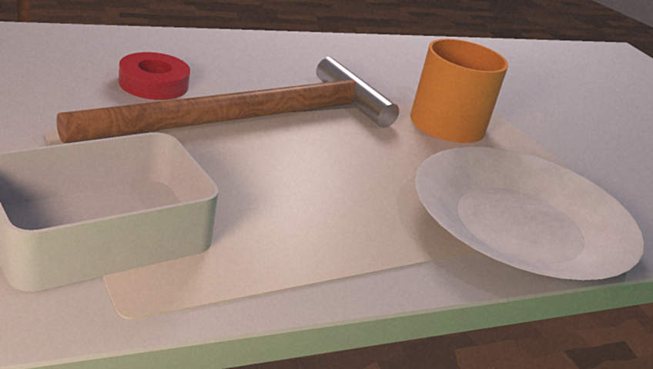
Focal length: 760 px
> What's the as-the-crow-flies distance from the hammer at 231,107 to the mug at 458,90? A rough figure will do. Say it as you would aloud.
Twenty-two centimetres
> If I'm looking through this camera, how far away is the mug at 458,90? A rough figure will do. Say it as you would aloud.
Seventy-three centimetres
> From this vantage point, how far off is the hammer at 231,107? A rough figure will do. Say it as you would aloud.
Sixty-nine centimetres
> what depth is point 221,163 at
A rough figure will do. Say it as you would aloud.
Sixty-four centimetres
